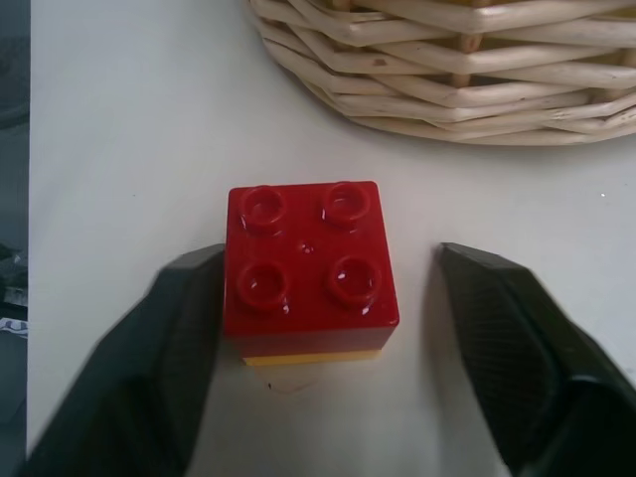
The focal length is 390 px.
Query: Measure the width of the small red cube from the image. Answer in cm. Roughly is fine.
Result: Approximately 3 cm.
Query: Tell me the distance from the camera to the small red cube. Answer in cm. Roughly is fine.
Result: Approximately 8 cm.
